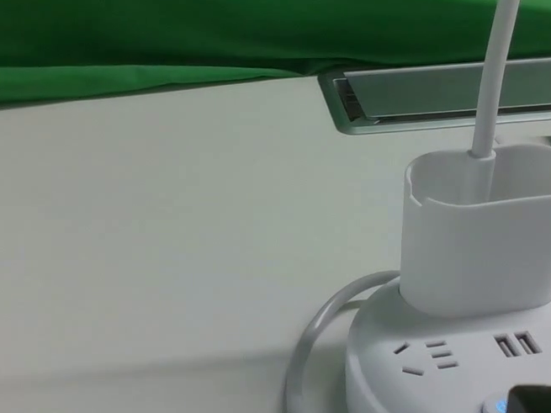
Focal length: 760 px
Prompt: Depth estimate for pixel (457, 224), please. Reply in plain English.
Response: It's about 0.289 m away.

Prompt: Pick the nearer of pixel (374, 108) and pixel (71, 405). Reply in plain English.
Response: Going with pixel (71, 405).

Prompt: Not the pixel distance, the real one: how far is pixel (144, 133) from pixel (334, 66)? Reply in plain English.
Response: Somewhere around 0.173 m.

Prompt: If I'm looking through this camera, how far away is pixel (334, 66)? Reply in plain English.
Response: 0.626 m from the camera.

